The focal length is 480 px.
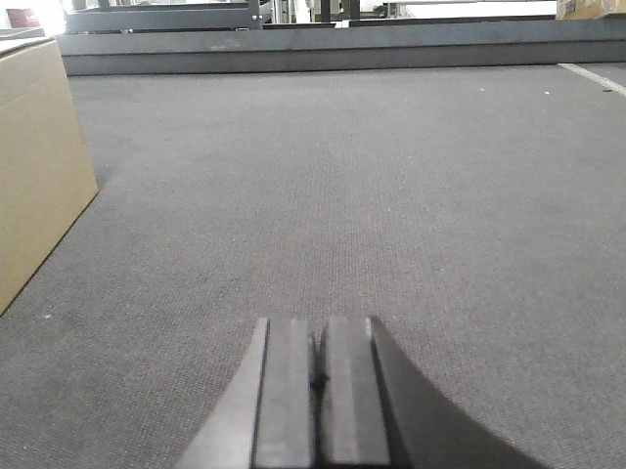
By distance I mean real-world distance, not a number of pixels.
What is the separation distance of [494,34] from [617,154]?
0.472 m

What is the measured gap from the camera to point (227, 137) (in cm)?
66.4

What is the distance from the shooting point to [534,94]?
2.550 feet

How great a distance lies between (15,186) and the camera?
0.369 metres

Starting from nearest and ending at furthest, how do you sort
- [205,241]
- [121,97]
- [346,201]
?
1. [205,241]
2. [346,201]
3. [121,97]

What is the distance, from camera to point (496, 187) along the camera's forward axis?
49.7 cm

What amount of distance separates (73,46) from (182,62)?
8.83 inches

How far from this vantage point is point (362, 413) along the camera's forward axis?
8.2 cm

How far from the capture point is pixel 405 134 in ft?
2.133

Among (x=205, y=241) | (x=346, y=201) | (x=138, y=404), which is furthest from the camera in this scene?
(x=346, y=201)

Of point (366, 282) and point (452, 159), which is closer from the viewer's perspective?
point (366, 282)

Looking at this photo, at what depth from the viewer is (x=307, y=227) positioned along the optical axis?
1.450 feet

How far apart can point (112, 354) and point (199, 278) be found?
0.284 ft

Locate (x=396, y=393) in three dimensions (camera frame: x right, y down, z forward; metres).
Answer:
(0.015, 0.030, 0.084)

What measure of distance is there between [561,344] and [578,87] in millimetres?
640

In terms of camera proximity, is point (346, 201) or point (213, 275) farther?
point (346, 201)

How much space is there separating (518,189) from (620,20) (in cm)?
63.7

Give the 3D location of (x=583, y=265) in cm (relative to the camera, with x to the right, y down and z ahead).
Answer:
(20.5, 3.6, 37.0)

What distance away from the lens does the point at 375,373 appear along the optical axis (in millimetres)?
92

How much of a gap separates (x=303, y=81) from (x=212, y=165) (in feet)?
1.337

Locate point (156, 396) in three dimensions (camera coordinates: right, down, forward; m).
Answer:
(-0.089, 0.102, 0.279)

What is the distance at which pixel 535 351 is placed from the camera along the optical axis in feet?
0.969
